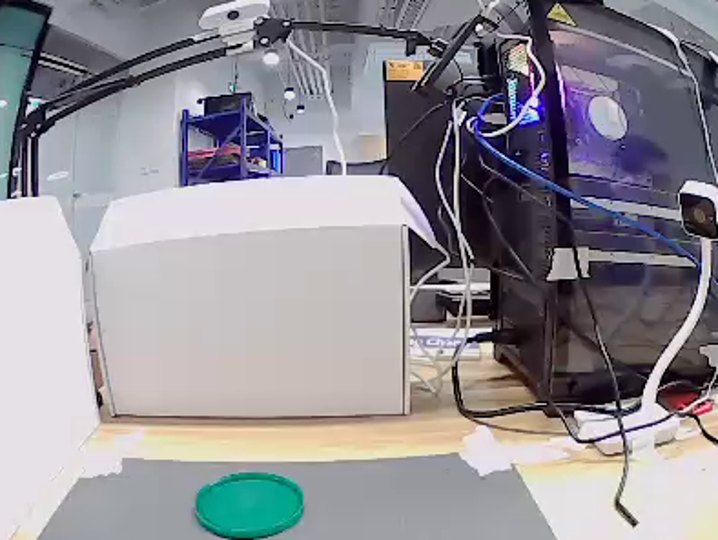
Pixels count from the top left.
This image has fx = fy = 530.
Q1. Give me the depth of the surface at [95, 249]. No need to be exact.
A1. ~483 mm

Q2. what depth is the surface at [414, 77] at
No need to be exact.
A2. ~718 mm

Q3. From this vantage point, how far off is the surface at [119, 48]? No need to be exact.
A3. ~3323 mm

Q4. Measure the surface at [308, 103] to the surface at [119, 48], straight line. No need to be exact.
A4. ~2350 mm

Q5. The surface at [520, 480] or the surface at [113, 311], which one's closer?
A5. the surface at [520, 480]

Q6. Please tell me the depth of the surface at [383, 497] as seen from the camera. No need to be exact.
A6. ~360 mm

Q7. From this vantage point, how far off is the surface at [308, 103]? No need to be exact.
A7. ~5082 mm

